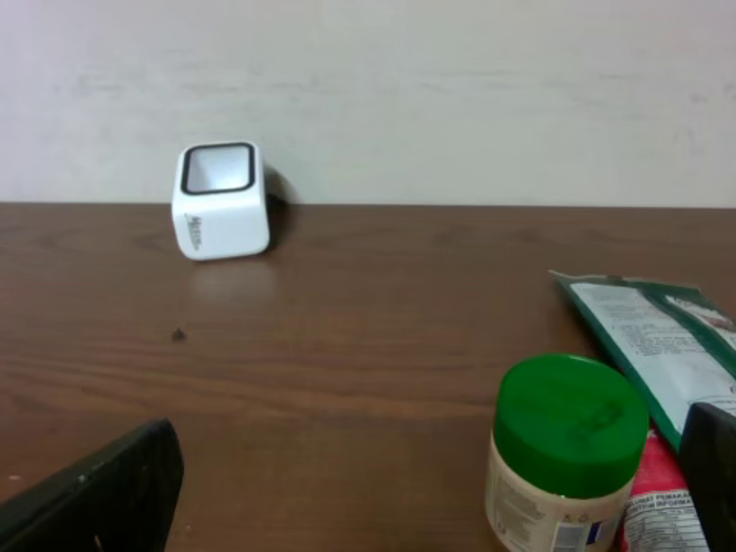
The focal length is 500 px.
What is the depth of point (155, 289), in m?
0.458
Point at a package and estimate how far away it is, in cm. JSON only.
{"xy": [692, 361], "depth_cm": 29.5}
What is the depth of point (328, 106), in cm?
55.7
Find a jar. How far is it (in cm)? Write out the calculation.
Position in the image: (569, 423)
Opposite edges: (491, 446), (637, 467)
Apparent size = sqrt((637 - 491)^2 + (467 - 446)^2) = 148 px
Actual size: about 6.0 cm
Depth = focal length * actual size / apparent size = 500 * 6.0 / 148 = 20.3 cm
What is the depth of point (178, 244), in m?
0.534
